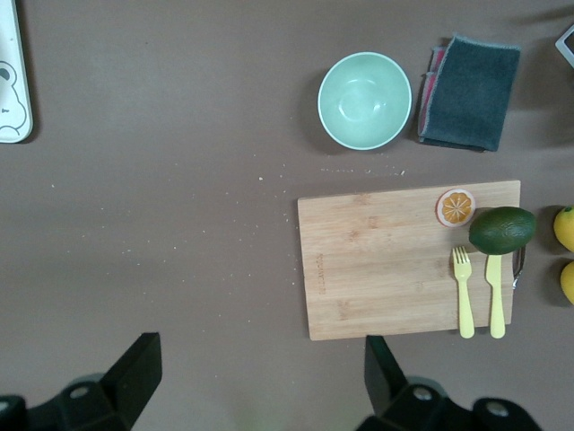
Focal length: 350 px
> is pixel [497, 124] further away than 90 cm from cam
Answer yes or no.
no
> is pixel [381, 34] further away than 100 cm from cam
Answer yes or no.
no
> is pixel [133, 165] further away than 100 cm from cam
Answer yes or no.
no
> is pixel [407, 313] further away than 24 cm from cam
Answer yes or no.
yes
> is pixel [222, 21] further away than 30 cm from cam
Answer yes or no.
yes
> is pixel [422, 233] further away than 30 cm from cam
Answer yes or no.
yes
